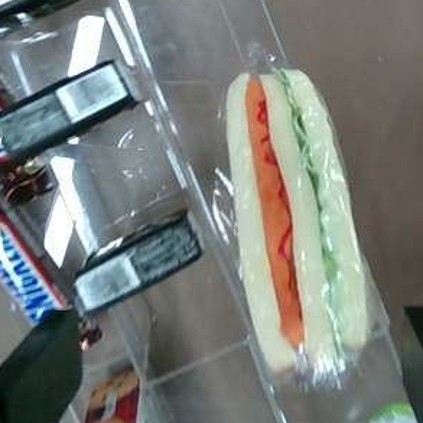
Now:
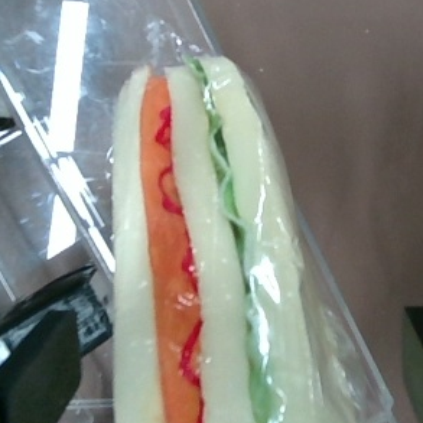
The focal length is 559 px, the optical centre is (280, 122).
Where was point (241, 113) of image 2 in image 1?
[313, 106]
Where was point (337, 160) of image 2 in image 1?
[349, 159]
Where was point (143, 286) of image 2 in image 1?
[255, 204]
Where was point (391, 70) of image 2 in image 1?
[397, 91]
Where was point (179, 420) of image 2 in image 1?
[280, 277]
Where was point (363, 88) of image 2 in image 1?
[373, 104]
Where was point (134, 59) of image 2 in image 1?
[236, 67]
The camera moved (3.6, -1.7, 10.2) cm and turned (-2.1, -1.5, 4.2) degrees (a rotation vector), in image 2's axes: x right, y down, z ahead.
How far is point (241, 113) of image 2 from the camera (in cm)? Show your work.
Same point in image 1: (313, 106)
Lens distortion: small
Without the rotation = (313, 106) rotated by (2.1, 1.5, -4.2) degrees = (326, 83)
Parallax in x = 326 - 241 = 85 px
Pixels from centre = 326 - 280 = 46 px
Depth = (focal length * move right - pixels from centre * move ahead) / parallax = (559 * 3.6 - 46 * 10.2) / 85 = (2012.4 - 469.2) / 85 = 1543.2 / 85 = 18.2 cm
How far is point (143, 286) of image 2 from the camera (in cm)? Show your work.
Same point in image 1: (255, 204)
Lens distortion: small
Without the rotation = (255, 204) rotated by (2.1, 1.5, -4.2) degrees = (275, 184)
Parallax in x = 275 - 143 = 132 px
Pixels from centre = 275 - 280 = -5 px
Depth = (focal length * move right - pixels from centre * move ahead) / parallax = (559 * 3.6 - (-5) * 10.2) / 132 = (2012.4 - (-51)) / 132 = 2063.4 / 132 = 15.6 cm
